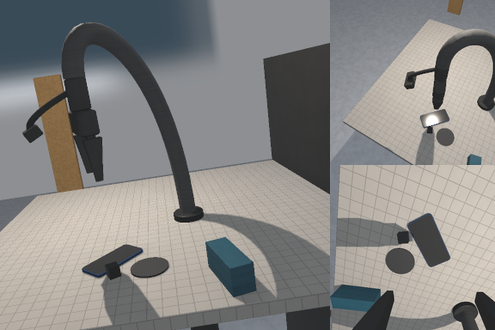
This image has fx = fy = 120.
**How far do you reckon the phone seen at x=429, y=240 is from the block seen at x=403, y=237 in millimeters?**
71 millimeters

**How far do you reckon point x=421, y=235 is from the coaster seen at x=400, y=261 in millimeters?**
105 millimeters

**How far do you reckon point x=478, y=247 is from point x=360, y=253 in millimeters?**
345 millimeters

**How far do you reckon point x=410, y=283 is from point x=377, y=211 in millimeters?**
238 millimeters

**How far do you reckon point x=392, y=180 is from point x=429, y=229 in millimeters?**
141 millimeters

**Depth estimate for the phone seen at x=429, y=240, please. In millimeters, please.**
330 millimeters

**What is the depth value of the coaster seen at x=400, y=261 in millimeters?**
367 millimeters

